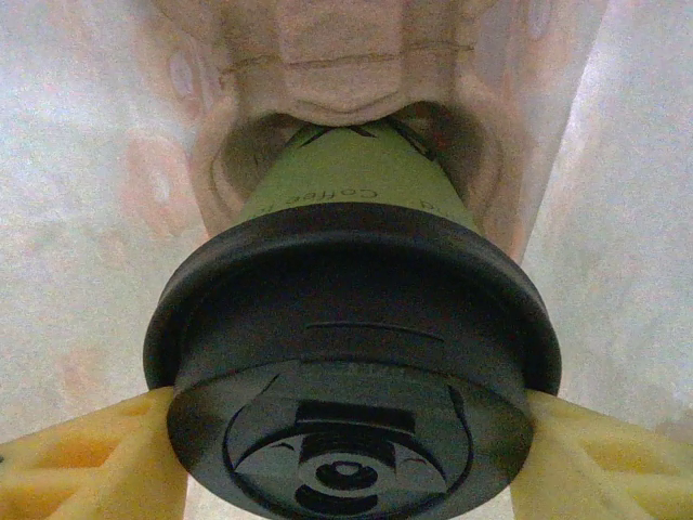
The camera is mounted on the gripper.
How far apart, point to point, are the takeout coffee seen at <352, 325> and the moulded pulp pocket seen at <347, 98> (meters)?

0.083 m.

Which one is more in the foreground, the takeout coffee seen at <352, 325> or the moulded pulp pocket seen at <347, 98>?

The takeout coffee.

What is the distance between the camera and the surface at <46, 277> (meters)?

0.091 m.

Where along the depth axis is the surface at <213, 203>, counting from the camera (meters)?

0.153 m.

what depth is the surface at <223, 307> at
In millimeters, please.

74 mm.

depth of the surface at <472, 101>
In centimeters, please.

12.3 cm.

